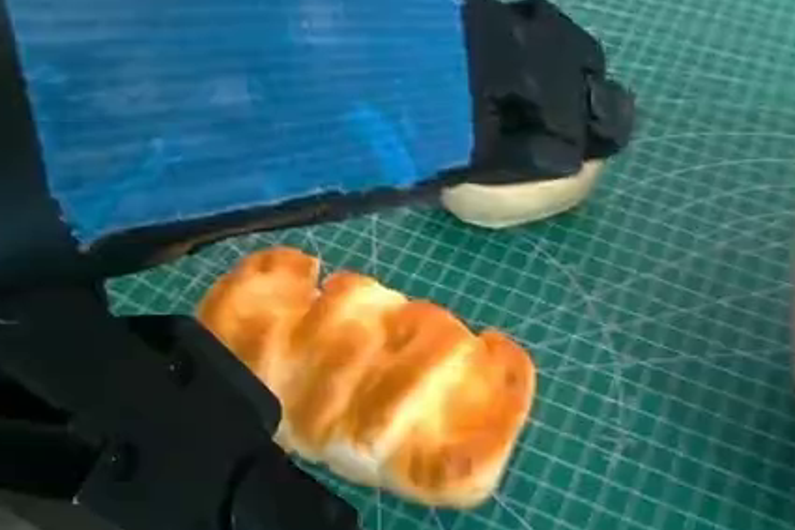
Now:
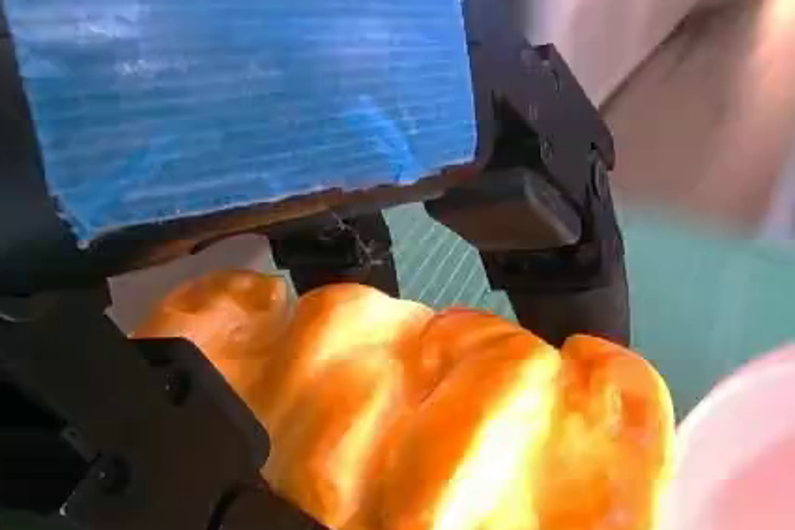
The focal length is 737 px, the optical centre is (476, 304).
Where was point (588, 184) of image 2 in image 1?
moved
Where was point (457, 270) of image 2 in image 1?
out of view
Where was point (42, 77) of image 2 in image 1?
on the gripper
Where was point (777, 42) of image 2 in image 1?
out of view
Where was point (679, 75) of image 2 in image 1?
out of view
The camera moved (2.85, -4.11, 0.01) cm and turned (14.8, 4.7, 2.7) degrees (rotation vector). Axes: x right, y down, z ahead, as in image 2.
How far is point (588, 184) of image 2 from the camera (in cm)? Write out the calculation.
Match in image 1: it moved, so can't triangulate
Depth by eye ≈ 12.8 cm
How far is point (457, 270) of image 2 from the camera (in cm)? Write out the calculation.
Match in image 1: out of view, so can't triangulate
Depth by eye ≈ 43.6 cm
